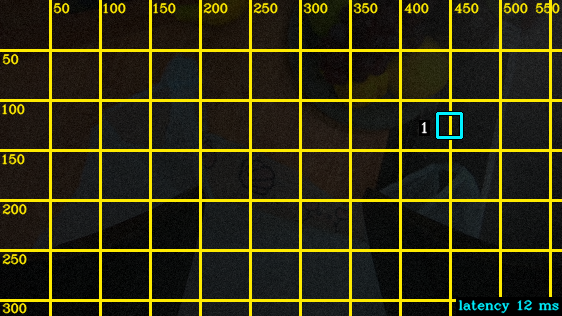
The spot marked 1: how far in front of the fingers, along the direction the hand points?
216 mm.
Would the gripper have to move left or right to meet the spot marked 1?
Right.
